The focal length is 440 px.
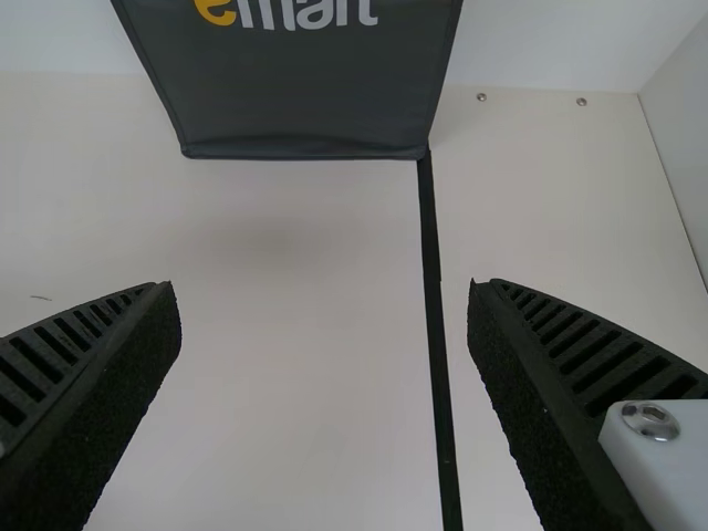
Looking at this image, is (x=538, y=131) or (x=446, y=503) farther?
(x=538, y=131)

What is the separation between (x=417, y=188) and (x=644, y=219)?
277 mm

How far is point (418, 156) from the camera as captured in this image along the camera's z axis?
1.749 feet

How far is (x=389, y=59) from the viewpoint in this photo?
0.400 meters

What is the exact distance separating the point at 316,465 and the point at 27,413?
35.7cm

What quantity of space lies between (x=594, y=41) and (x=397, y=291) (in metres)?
0.404

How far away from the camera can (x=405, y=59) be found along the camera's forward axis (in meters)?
0.402

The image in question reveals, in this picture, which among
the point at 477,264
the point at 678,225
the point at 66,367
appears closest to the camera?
the point at 66,367

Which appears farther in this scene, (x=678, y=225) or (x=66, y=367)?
(x=678, y=225)

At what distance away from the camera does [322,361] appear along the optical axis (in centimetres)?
42.8

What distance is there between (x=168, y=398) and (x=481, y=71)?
1.784 ft

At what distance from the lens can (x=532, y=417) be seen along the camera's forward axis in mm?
78

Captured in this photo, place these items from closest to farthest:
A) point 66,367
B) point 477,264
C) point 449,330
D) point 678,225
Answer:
1. point 66,367
2. point 449,330
3. point 477,264
4. point 678,225

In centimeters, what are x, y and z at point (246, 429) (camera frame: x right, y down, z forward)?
(-10.0, 15.1, 39.8)

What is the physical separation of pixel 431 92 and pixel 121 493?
47.4 cm

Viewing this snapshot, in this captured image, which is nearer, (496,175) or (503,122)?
(496,175)

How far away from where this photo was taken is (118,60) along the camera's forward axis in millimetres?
560

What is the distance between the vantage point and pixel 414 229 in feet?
1.629

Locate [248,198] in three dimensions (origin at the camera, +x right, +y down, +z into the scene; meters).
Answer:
(-0.124, -0.077, 0.505)

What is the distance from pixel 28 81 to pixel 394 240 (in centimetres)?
52.6

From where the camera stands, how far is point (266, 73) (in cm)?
40.9

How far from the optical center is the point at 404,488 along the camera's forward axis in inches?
15.09

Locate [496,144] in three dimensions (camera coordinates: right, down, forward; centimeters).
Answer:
(18.1, -15.5, 55.6)
